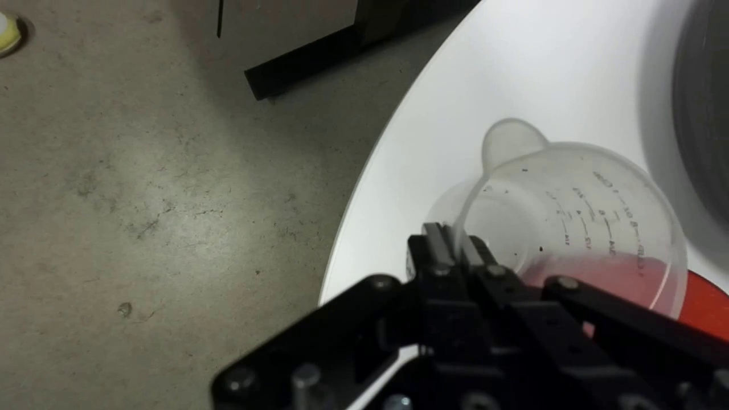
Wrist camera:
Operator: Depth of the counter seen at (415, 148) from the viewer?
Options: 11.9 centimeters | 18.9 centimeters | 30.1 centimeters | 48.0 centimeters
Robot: 30.1 centimeters
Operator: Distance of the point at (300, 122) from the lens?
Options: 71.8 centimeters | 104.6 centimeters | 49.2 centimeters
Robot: 104.6 centimeters
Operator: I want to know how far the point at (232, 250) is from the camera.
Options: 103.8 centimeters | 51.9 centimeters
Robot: 103.8 centimeters
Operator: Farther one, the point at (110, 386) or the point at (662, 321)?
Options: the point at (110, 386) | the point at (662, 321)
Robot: the point at (110, 386)
